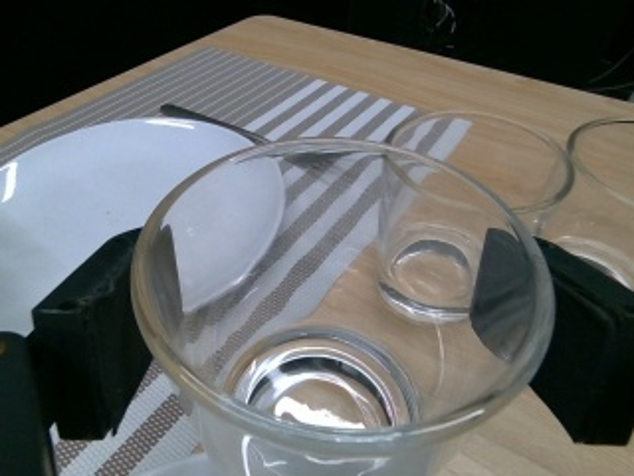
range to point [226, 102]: 38.3 centimetres.
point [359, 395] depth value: 12.9 centimetres.
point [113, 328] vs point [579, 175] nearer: Point [113, 328].
